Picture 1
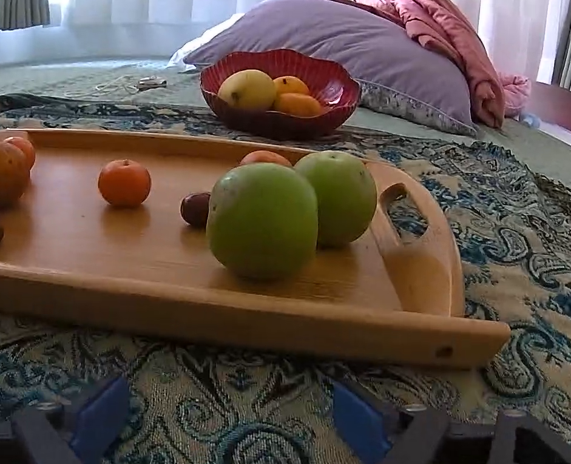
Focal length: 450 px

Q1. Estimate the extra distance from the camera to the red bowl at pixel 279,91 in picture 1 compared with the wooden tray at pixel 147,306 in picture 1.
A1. 41.6 centimetres

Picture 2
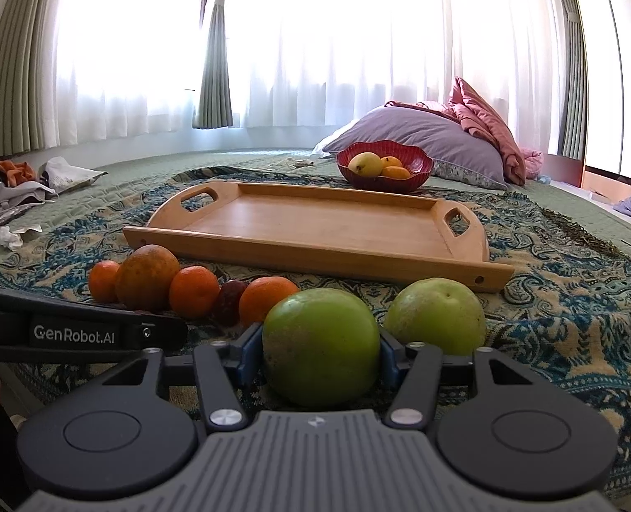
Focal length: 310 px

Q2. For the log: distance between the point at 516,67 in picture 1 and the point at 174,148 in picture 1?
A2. 162.3 centimetres

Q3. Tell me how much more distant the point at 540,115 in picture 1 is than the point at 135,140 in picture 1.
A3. 121.2 centimetres

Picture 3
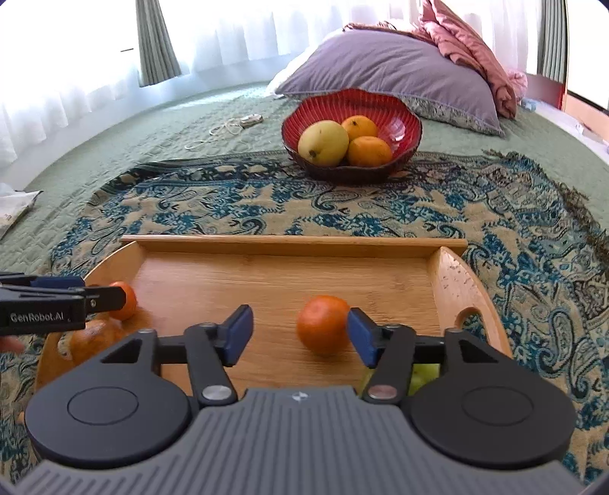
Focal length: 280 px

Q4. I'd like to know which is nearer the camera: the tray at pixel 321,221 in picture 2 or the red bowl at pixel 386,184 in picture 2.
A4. The tray

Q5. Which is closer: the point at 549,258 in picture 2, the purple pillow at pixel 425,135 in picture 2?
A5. The point at 549,258 in picture 2

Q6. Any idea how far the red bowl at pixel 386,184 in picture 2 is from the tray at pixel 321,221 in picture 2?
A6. 28.0 centimetres

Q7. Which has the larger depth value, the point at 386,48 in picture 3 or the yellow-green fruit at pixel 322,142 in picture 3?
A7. The point at 386,48 in picture 3

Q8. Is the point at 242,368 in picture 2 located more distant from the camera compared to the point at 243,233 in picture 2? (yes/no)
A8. No

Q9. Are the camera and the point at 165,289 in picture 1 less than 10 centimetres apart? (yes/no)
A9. No

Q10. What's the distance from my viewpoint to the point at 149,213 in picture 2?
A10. 41.3 centimetres

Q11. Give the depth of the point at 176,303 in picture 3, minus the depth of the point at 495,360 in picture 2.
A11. 16.0 centimetres

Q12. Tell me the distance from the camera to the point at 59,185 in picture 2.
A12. 65.6 centimetres

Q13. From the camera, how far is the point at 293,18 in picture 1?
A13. 99.1 centimetres

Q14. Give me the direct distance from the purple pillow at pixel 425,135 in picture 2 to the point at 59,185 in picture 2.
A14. 118.2 centimetres

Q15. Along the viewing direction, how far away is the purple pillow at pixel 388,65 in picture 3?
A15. 64.2 centimetres

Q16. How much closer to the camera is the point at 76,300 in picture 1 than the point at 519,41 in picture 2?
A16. 98.4 centimetres

